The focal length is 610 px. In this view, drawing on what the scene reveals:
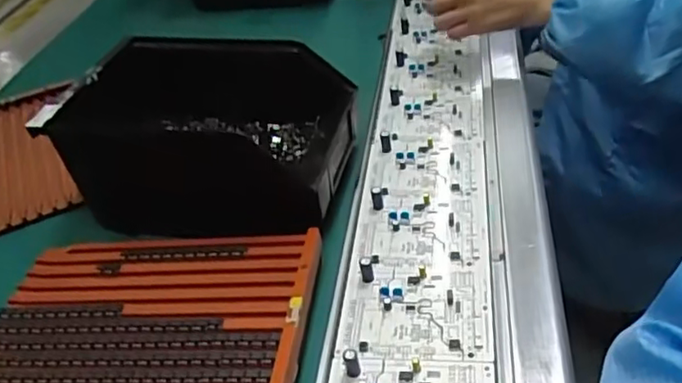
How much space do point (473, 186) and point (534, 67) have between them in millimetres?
512

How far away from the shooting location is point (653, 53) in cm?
61.0

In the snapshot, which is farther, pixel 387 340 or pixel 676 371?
pixel 387 340

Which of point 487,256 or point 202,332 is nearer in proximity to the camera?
point 202,332

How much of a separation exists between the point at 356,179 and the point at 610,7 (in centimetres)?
30.5

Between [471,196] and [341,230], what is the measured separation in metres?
0.126

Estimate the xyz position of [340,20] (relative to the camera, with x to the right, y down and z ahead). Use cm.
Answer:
(-0.1, -25.3, 90.6)

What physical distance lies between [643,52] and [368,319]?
427mm

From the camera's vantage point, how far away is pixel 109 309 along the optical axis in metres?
0.453

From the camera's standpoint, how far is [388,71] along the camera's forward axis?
72.8cm

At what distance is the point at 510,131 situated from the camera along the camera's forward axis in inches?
23.34

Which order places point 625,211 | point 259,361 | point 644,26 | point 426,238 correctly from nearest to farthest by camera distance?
point 259,361 < point 426,238 < point 644,26 < point 625,211

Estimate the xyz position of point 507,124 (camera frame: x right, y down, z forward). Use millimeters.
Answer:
(165, -66, 599)

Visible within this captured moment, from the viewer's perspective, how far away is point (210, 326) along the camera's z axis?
42.4 centimetres

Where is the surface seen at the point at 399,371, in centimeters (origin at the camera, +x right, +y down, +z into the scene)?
(4.1, 12.3, 42.0)

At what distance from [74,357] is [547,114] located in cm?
71.7

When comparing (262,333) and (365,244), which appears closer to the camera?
(262,333)

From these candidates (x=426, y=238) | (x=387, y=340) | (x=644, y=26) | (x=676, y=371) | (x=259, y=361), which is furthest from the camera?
(x=644, y=26)

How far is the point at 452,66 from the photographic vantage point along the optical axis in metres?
0.723

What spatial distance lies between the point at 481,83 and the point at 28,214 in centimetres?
48.7

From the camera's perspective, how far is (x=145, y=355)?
414 millimetres

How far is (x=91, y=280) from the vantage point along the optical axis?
1.589 feet

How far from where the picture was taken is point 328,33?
923 millimetres
